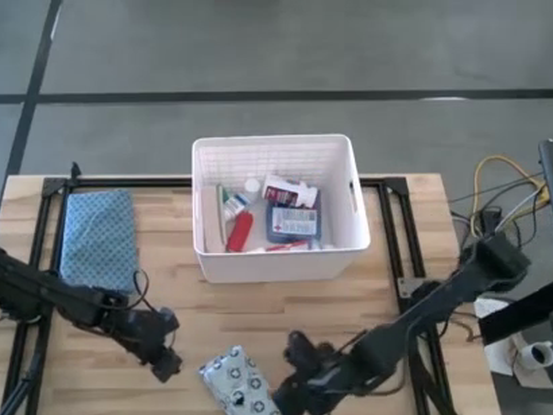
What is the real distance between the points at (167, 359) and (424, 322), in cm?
43.6
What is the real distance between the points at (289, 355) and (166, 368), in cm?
22.3
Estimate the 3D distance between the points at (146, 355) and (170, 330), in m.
0.07
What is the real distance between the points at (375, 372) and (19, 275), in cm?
58.7
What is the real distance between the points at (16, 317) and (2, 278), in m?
0.27
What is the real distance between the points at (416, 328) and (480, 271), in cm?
12.5
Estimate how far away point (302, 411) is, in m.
0.76
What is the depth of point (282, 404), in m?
0.75
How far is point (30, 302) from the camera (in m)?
0.91
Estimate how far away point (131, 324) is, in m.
0.73
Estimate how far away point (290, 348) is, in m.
0.79
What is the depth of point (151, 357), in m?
0.83
